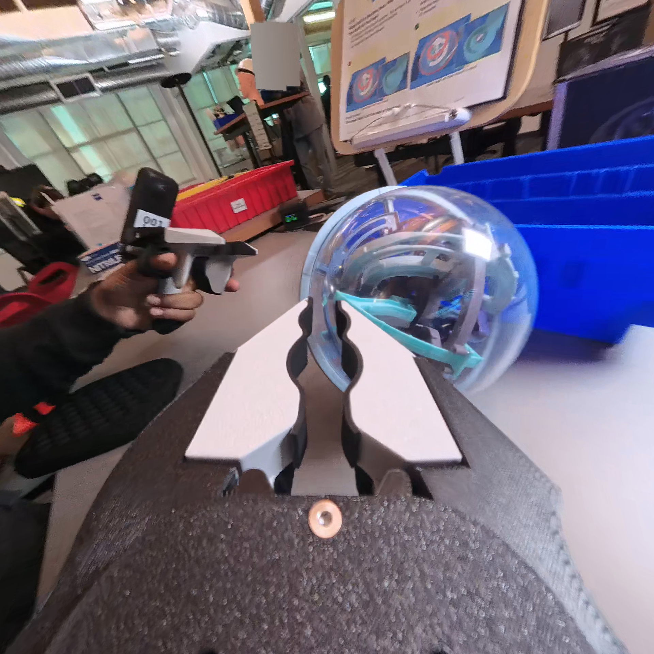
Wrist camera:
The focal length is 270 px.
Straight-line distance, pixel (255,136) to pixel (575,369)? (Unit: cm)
around 281.1 centimetres

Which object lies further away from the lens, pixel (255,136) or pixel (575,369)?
pixel (255,136)

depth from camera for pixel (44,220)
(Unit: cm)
around 211.4 centimetres

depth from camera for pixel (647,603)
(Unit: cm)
around 12.1 centimetres

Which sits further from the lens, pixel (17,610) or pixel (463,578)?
pixel (17,610)

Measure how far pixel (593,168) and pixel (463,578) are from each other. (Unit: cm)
around 43.5 centimetres

